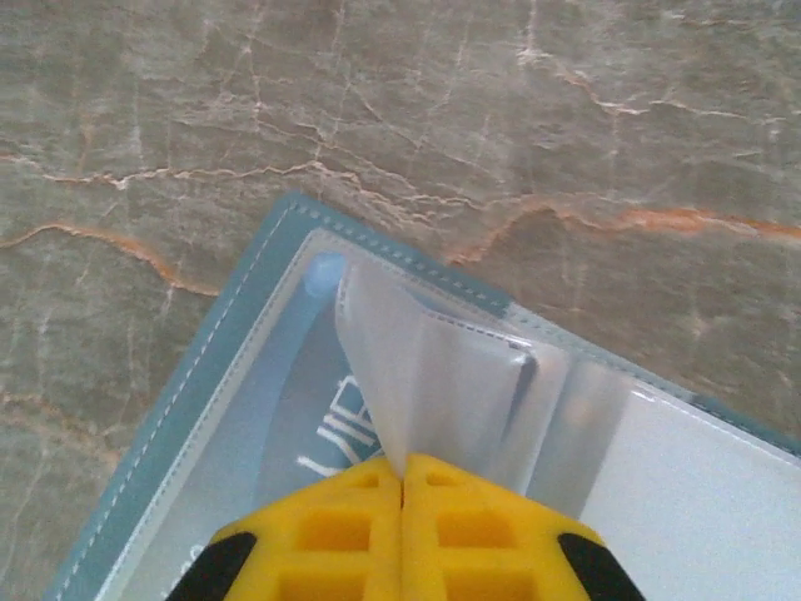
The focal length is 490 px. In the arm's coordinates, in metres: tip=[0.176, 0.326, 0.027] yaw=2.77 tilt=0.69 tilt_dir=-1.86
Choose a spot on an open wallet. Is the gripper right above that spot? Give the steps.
Open wallet: at (250, 426)
Spot straight below the gripper: (411, 472)
Offset right in the picture ≈ -0.035 m
Offset up in the picture ≈ 0.009 m
Picture right, in the arm's axes = (cos(yaw), sin(yaw)) = (cos(2.77), sin(2.77)) = (-0.932, 0.363)
Picture up, in the arm's axes = (-sin(yaw), cos(yaw)) = (-0.363, -0.932)
Move = offset right × picture right + offset up × picture up = -0.035 × (-0.932, 0.363) + 0.009 × (-0.363, -0.932) = (0.029, -0.021) m
Target = tip + move = (0.176, 0.326) + (0.029, -0.021) = (0.205, 0.305) m
Distance to move = √(0.029² + (-0.021)²) = 0.036 m
Lined up (within 0.02 m)? 0.036 ≥ 0.02, so no
